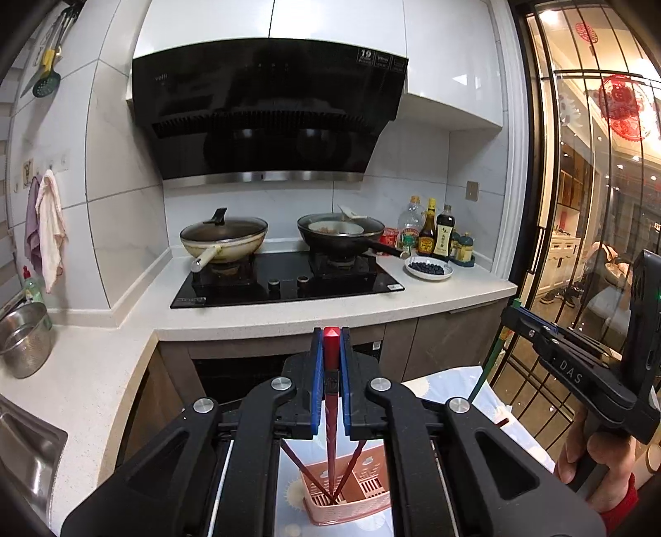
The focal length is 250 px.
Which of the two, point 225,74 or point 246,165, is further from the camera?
point 246,165

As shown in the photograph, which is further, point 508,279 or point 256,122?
point 508,279

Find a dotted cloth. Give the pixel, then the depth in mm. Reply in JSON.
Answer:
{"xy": [453, 388], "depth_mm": 491}

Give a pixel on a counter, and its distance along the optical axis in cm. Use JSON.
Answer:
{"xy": [330, 313], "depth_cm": 68.4}

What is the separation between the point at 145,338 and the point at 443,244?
1.15 metres

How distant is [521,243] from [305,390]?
3.708 ft

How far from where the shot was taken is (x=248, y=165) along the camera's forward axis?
36.02 inches

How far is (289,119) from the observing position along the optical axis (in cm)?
76.8

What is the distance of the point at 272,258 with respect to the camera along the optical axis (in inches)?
41.09

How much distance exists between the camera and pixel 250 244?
2.562 ft

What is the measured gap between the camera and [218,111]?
0.62 metres

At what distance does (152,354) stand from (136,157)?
65.5 centimetres

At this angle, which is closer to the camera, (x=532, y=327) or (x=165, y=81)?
(x=532, y=327)

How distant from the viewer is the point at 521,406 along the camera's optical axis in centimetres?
82.6

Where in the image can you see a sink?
[20,450]

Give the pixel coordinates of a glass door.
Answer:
(587, 206)

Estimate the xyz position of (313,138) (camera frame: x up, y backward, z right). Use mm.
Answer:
(497, -882, -68)

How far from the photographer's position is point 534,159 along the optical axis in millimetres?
711

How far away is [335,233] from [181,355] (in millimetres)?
634

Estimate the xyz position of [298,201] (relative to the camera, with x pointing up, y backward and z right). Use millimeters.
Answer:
(296, -1104, -146)

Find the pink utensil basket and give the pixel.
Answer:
(351,503)

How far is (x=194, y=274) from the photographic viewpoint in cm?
74.8

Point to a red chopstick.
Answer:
(330, 417)
